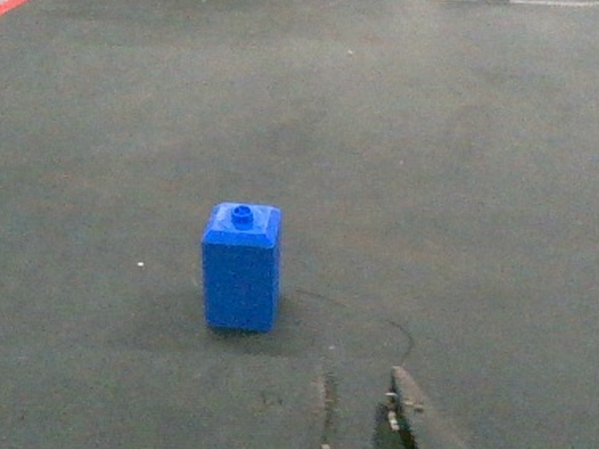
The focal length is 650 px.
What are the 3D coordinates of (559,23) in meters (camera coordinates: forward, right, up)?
(1.261, 0.515, 0.400)

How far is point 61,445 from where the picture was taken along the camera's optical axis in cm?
34.4

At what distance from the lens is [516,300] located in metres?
0.47

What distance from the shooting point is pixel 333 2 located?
133.3 cm

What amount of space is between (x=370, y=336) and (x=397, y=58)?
26.82 inches

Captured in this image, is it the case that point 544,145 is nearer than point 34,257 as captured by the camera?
No

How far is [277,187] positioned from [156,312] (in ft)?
0.68

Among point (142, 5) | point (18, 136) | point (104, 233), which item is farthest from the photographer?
point (142, 5)

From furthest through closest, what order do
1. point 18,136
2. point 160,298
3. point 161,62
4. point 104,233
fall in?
point 161,62, point 18,136, point 104,233, point 160,298

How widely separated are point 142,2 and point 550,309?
1.08 metres

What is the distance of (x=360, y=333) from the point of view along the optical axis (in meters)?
0.43

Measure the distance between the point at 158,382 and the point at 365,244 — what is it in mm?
212

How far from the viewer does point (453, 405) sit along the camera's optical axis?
1.236 ft

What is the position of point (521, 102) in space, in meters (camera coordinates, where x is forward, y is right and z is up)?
(0.852, 0.296, 0.163)

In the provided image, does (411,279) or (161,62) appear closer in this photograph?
(411,279)

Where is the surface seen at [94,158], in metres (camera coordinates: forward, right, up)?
(0.652, -0.207, 0.067)

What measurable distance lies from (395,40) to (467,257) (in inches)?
26.54

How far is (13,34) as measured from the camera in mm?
1045

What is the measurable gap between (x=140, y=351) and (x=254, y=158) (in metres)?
0.30

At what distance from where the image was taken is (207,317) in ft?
1.39

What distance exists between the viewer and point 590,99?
876mm

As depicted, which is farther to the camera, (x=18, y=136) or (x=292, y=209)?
(x=18, y=136)

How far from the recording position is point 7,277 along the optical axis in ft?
1.54
